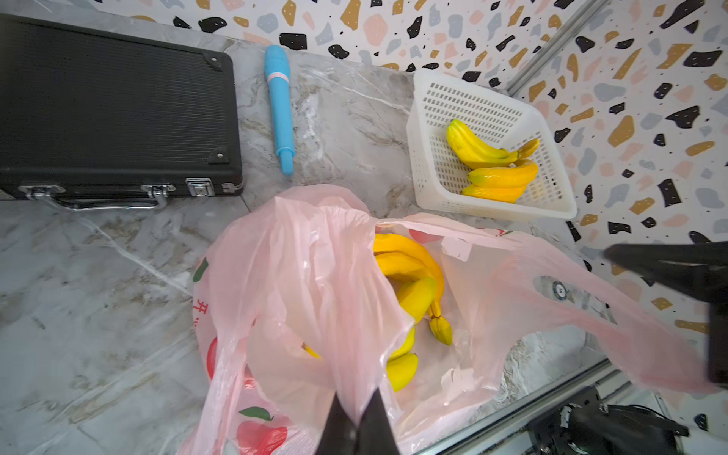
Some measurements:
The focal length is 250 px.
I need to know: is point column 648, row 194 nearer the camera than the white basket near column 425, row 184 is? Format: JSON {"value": false}
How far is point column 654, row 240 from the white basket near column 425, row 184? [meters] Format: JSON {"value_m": 0.57}
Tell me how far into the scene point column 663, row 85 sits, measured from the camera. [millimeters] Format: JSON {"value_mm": 533}
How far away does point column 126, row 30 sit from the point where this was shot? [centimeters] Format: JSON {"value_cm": 40}
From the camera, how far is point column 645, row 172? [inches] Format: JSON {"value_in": 22}
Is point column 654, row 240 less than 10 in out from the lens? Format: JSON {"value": false}
